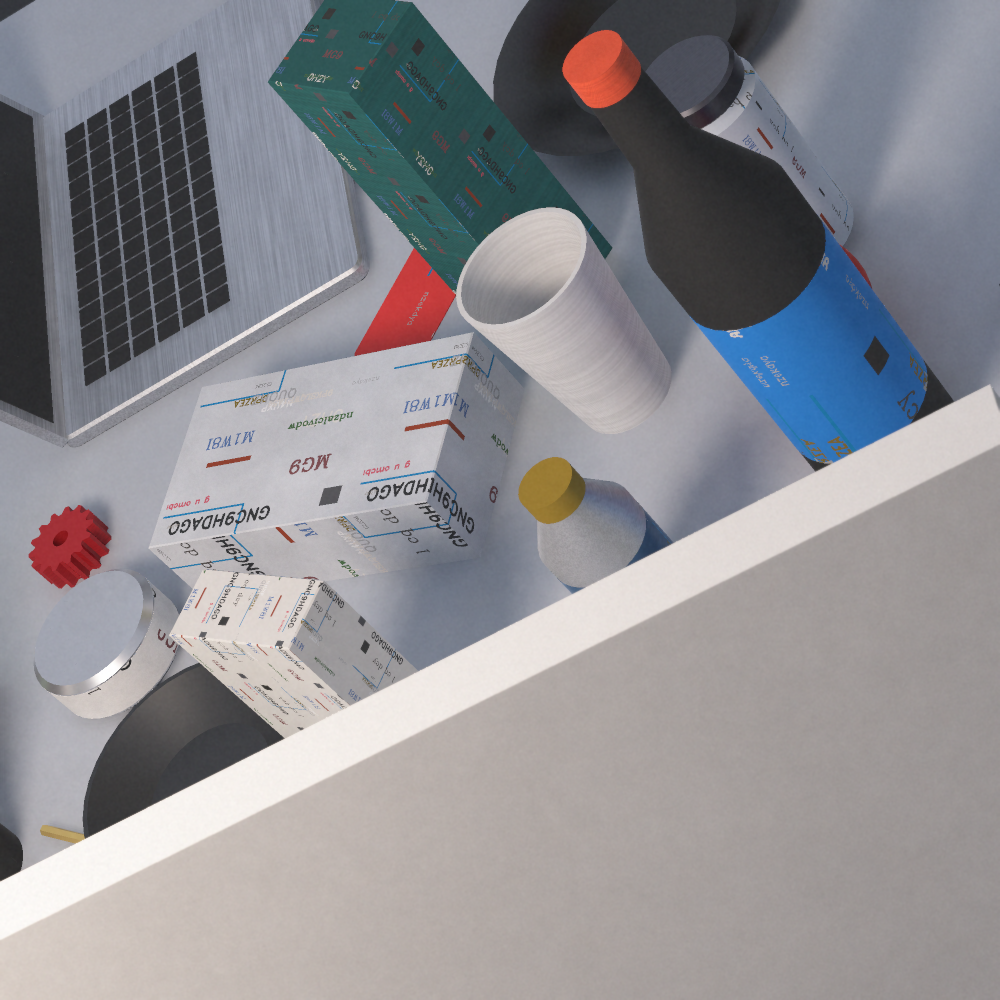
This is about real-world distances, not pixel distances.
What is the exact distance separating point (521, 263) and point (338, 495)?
16.0 cm

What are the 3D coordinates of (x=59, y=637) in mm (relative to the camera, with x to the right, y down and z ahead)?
(-252, 79, 1733)

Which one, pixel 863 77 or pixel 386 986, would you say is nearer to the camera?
pixel 386 986

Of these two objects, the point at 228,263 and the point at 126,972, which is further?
the point at 228,263

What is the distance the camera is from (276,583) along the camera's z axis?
1461mm

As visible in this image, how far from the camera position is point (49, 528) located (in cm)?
182.7

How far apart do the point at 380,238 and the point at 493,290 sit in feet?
0.824

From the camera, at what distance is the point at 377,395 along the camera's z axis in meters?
1.670

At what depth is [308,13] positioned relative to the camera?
2012 millimetres

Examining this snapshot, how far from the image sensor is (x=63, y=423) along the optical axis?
189.1 centimetres

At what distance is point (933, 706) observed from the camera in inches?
31.94

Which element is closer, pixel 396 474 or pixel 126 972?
pixel 126 972

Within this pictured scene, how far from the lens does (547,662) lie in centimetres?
78.3

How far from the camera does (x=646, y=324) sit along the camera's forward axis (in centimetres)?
167.0

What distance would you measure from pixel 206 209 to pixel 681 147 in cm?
65.2

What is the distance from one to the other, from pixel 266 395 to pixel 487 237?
19.2 centimetres

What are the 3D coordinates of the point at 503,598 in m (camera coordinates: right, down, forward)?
(0.002, 0.052, 1.606)
